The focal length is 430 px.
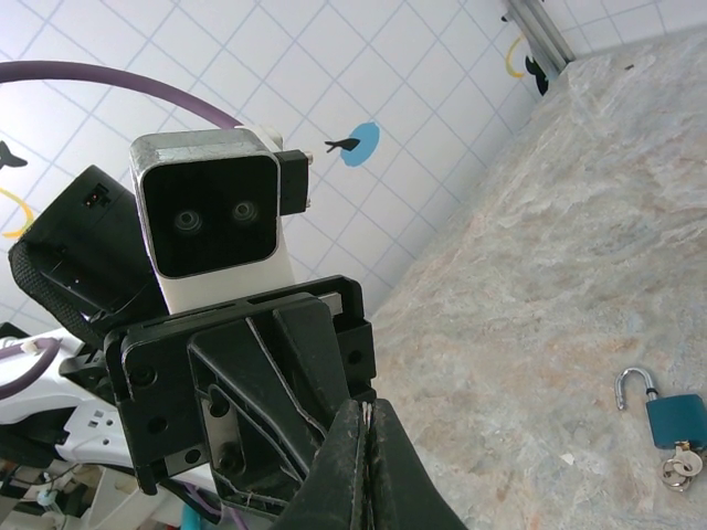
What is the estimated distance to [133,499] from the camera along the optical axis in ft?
2.376

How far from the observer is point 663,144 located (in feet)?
1.641

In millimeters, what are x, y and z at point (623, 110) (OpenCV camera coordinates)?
(363, -211, 584)

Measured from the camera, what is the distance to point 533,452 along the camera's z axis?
15.84 inches

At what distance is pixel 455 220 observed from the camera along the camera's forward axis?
741mm

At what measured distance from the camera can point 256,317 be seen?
0.501 feet

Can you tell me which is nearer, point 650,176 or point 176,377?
point 176,377

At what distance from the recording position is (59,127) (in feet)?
1.917

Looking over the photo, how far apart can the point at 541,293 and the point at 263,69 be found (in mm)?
511

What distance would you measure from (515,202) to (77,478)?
45.18 inches

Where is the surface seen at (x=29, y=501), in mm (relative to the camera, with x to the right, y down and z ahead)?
(-808, 581, 1054)

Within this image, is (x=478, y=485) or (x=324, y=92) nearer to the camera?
(x=478, y=485)

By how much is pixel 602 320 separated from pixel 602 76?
0.447 metres

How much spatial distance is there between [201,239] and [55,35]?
61.2cm

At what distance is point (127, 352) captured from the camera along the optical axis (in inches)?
5.37

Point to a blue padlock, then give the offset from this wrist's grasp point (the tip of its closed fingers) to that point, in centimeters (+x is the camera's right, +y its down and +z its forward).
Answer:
(674,420), offset (23.6, 8.1, 22.6)

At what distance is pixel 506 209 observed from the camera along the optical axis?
650mm

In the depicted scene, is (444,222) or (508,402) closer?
(508,402)
